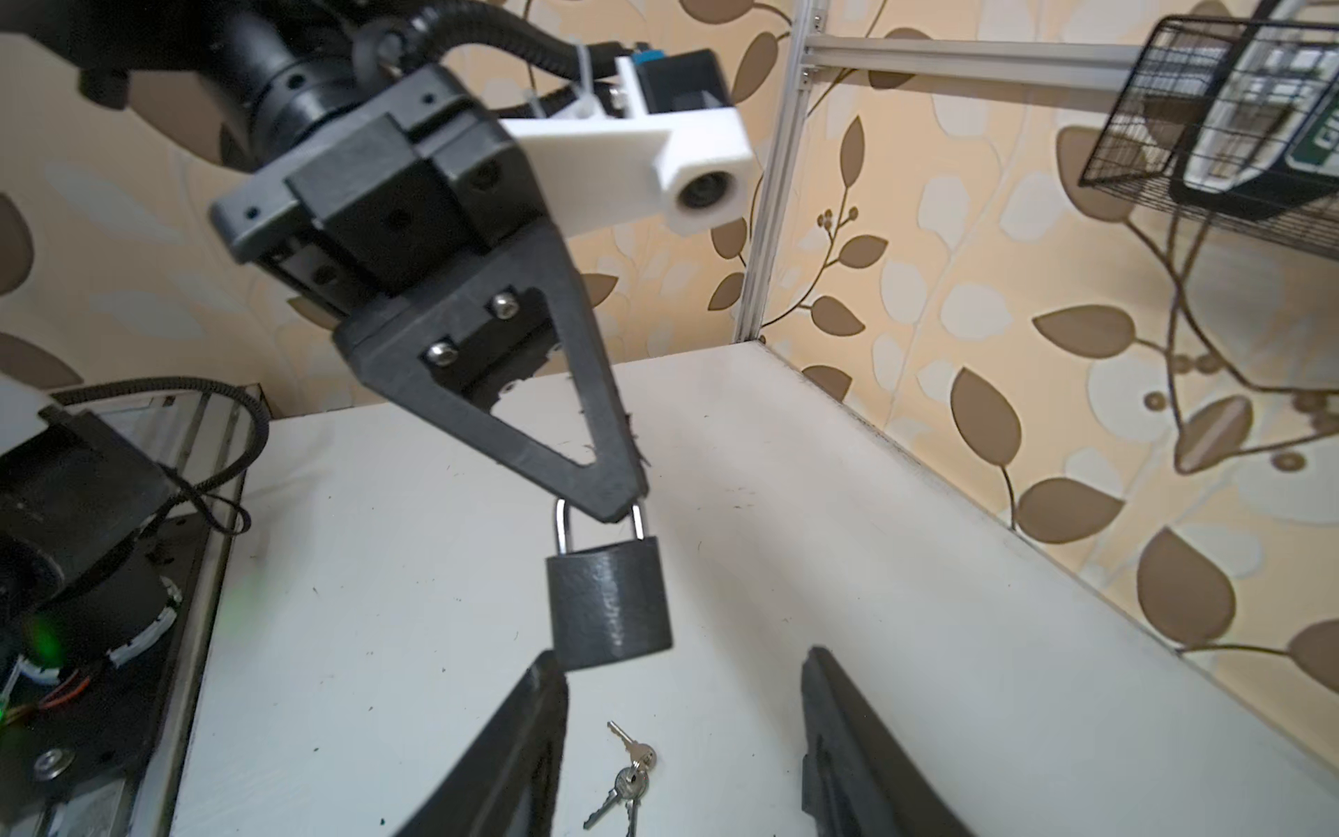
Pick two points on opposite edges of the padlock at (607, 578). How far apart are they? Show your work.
Actual size ≈ 3.0 cm
Endpoints: (549, 586), (661, 571)
Apparent size = sqrt((661 - 549)^2 + (586 - 571)^2) = 113 px
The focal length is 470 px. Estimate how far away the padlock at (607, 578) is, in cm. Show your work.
Depth = focal length * actual size / apparent size = 470 * 3.0 / 113 = 12.5 cm
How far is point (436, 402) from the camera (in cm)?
12.5
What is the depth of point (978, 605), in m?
0.444
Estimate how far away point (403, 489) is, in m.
0.465
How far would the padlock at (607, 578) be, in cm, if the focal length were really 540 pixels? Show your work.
Depth = focal length * actual size / apparent size = 540 * 3.0 / 113 = 14.3 cm
